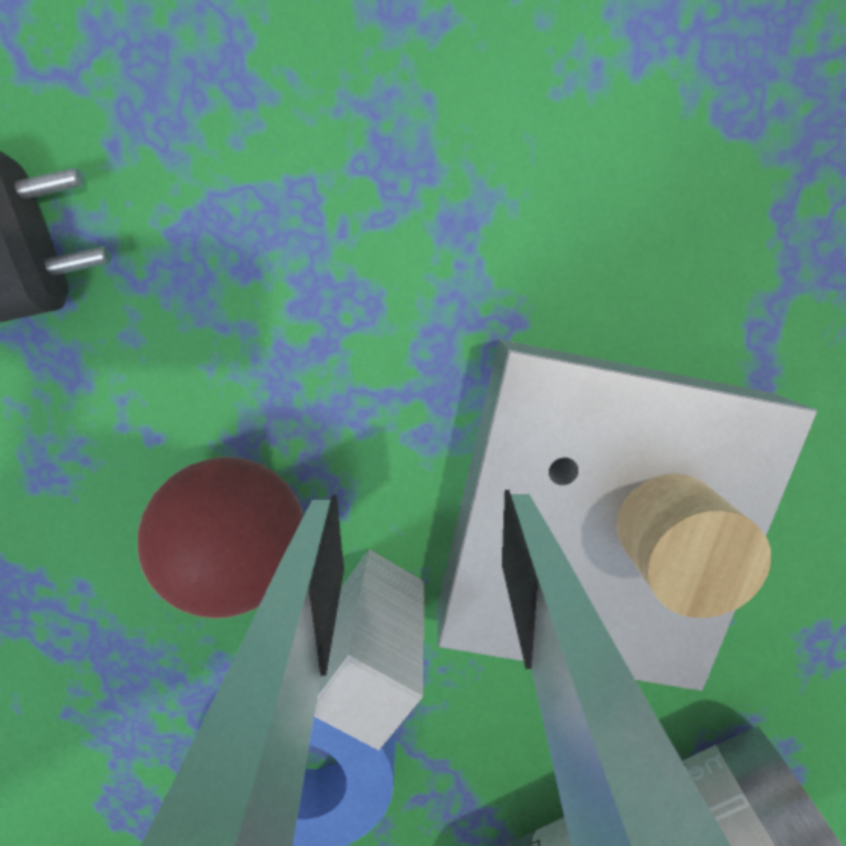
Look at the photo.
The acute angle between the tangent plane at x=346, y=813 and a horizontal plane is 0°.
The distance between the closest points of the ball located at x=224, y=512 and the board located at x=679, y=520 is 43 millimetres.
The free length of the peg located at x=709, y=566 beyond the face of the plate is 23 millimetres.
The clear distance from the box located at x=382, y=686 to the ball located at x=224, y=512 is 18 millimetres.
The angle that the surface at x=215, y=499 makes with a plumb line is 38°.
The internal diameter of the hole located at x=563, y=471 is 8 millimetres.
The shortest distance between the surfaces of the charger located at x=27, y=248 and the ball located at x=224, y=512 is 53 millimetres.
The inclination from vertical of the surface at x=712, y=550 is 90°.
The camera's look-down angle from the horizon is 73°.
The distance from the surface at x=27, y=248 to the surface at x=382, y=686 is 138 millimetres.
